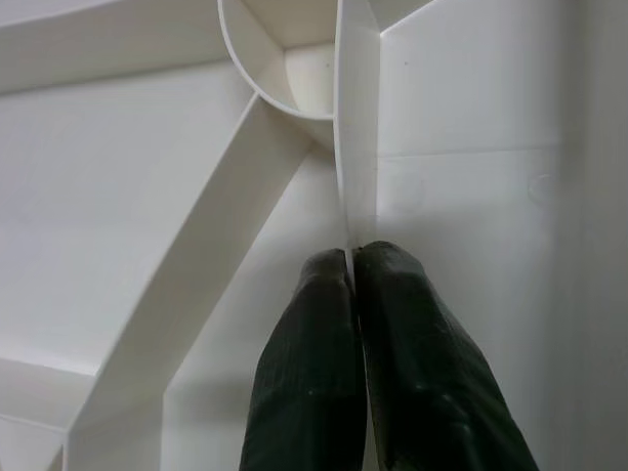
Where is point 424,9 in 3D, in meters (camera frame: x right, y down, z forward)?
(0.033, -0.068, 0.121)

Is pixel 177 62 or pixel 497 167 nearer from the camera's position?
pixel 497 167

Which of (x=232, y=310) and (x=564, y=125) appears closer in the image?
(x=564, y=125)

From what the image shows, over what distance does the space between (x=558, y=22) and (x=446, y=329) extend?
0.098m

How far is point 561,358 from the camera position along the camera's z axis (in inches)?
3.93

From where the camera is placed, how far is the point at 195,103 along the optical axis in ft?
0.490

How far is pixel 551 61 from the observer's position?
0.360ft

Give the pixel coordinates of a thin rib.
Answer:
(347, 139)

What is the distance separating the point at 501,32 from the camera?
0.112 m

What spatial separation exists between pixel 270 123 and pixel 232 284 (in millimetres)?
58

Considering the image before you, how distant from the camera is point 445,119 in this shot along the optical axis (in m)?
0.117

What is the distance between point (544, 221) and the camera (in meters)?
0.105

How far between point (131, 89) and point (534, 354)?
167mm

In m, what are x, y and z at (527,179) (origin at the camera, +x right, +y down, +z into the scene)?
(0.056, -0.015, 0.108)

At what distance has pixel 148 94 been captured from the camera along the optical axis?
159mm

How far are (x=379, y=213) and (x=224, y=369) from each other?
71 millimetres

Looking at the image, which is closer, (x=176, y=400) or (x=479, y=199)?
(x=479, y=199)

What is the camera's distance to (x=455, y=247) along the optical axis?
0.365 ft
